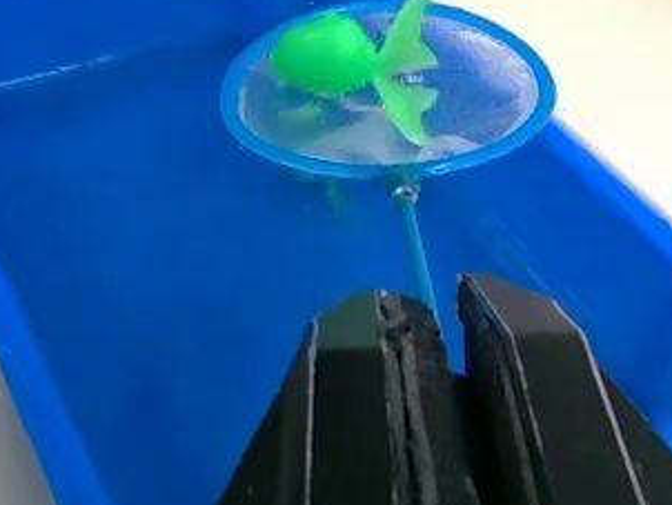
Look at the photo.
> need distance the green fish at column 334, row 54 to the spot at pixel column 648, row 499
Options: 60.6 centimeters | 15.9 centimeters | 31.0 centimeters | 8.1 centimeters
15.9 centimeters
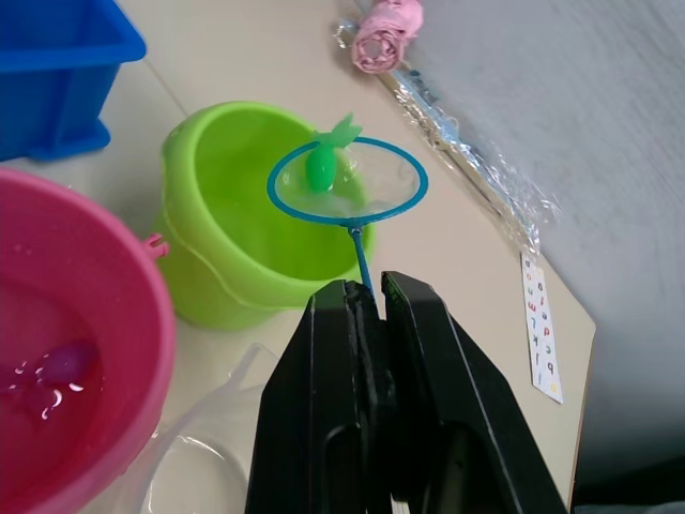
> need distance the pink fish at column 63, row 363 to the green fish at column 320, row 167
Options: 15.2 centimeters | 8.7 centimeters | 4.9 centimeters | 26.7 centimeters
15.2 centimeters
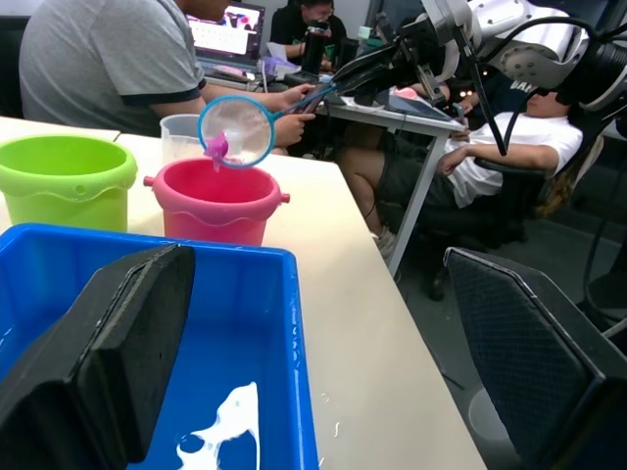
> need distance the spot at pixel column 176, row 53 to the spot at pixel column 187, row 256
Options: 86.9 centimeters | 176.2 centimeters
86.9 centimeters
